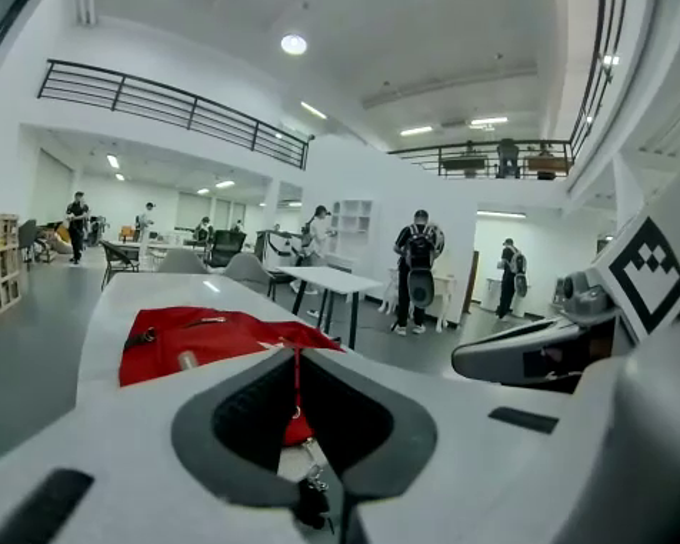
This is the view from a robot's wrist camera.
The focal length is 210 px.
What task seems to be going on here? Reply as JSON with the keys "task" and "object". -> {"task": "handling an item on a table with a gripper", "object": "red fabric item with a zipper, possibly a bag"}
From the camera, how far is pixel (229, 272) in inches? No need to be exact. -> Approximately 71 inches
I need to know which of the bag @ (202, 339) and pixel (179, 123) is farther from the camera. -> Pixel (179, 123)
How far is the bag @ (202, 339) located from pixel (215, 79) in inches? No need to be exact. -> Approximately 203 inches
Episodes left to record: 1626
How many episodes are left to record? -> 1626 episodes
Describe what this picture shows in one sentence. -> A wide-angle view from a gripper shows a red fabric item with a zipper on a white table, in a large white room where several people are standing among tables and chairs.
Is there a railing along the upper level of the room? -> Yes, a dark railing runs along the upper level.
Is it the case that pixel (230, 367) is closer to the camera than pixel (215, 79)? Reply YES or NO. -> YES
